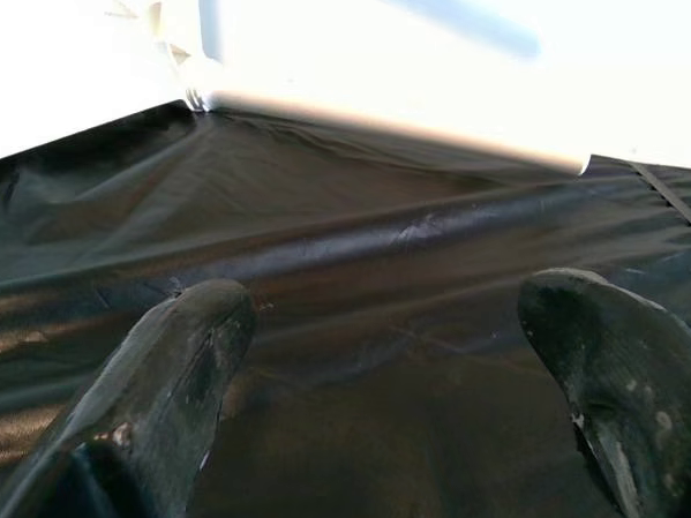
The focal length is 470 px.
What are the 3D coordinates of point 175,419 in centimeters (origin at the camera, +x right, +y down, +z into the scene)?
(-2.4, 2.3, 6.7)

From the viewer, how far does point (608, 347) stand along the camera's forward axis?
0.07 meters

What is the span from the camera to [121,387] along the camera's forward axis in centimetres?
6.2

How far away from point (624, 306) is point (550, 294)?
0.02m

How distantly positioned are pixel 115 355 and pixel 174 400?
12mm

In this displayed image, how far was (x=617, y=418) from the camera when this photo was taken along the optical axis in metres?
0.07

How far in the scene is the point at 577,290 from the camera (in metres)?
0.08

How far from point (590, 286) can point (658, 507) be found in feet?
0.11

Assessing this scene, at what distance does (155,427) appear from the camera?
0.203 feet

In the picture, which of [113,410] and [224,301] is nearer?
[113,410]

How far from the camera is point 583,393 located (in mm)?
78

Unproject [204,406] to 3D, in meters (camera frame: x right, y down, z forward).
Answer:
(-0.023, 0.024, 0.077)

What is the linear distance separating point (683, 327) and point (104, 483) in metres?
0.08

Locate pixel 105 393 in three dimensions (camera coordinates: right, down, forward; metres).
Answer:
(-0.032, 0.018, 0.062)

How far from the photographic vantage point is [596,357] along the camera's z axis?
7.4 centimetres

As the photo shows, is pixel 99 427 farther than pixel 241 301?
No

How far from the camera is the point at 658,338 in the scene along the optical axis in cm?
6.4

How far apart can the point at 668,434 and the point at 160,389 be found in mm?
68

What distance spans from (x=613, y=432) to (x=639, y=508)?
0.01 meters

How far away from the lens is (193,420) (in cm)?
7.3
